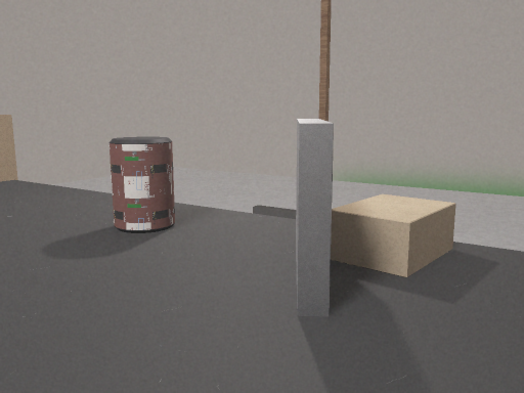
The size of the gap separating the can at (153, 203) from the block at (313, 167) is 7 inches.
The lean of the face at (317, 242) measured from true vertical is 0°.
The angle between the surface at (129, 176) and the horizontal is 90°.
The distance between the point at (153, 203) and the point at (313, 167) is 11 inches.
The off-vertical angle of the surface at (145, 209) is 0°.
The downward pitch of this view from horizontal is 10°.
